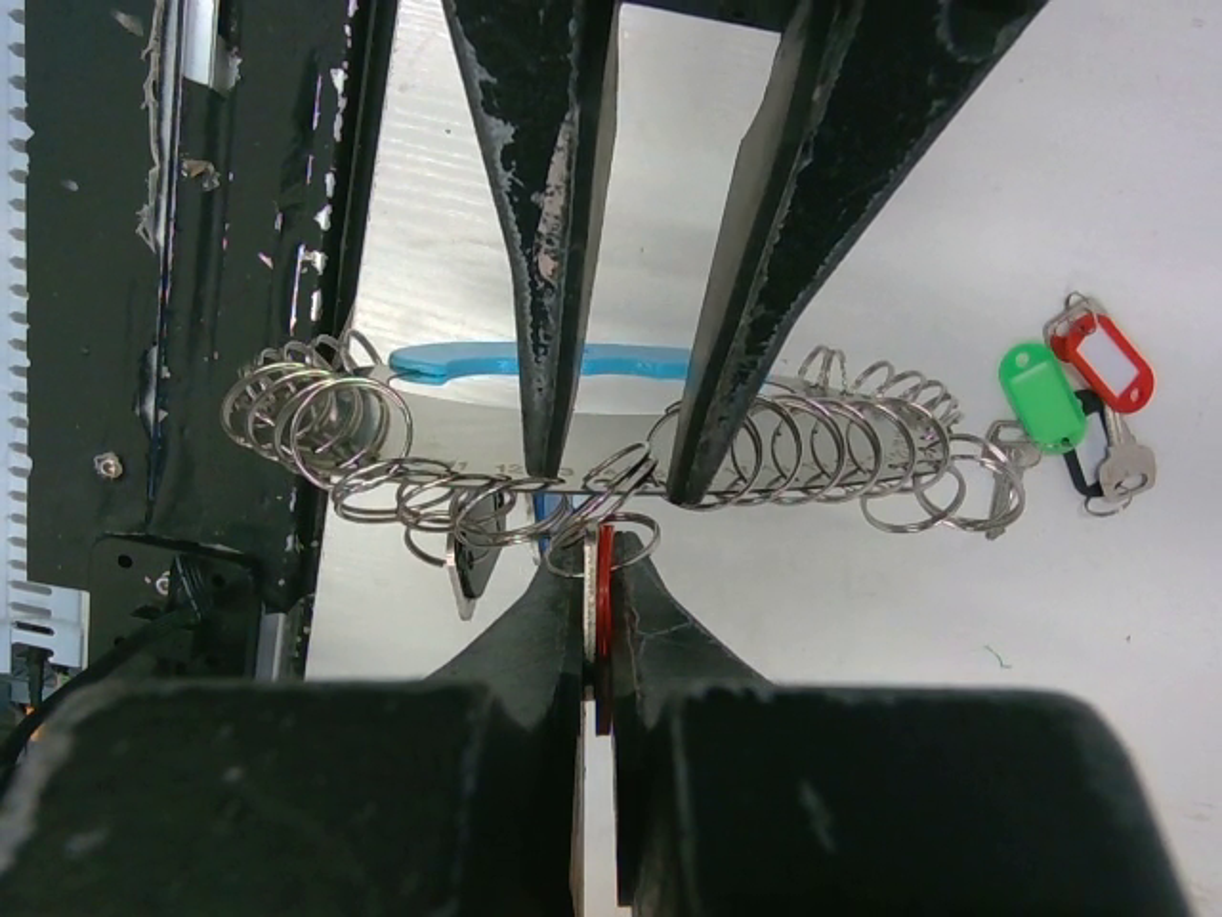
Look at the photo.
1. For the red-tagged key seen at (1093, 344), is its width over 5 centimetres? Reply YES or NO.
NO.
